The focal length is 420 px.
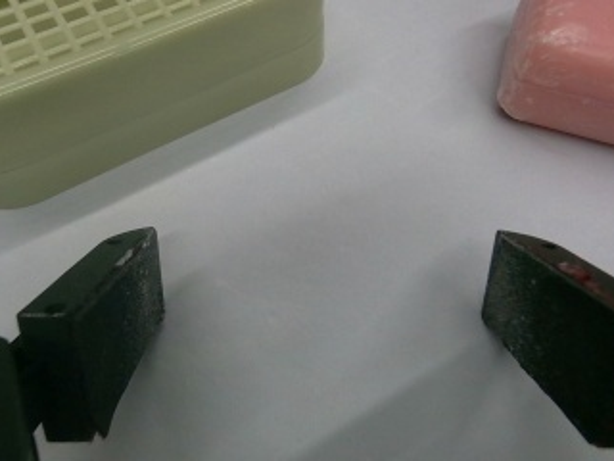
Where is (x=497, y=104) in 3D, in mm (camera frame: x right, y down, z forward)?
(61, -40, 137)

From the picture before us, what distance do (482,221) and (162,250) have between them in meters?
0.086

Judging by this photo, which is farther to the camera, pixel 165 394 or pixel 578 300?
pixel 165 394

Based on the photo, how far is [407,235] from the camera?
0.112 metres

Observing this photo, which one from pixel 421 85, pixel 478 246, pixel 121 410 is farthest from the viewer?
pixel 421 85

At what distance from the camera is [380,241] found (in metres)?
0.111

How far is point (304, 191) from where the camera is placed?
0.117 metres

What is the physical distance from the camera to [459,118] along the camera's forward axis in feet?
0.438

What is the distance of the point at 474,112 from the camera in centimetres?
13.5

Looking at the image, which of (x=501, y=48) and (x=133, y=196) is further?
(x=501, y=48)

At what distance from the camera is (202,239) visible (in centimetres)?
10.9

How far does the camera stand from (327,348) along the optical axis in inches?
3.82

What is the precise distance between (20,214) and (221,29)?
7.4cm

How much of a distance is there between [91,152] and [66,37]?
0.043 m

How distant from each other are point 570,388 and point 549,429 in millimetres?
29

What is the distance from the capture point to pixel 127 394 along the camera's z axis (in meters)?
0.090

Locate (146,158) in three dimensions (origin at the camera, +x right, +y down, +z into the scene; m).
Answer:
(-0.047, -0.021, 0.120)
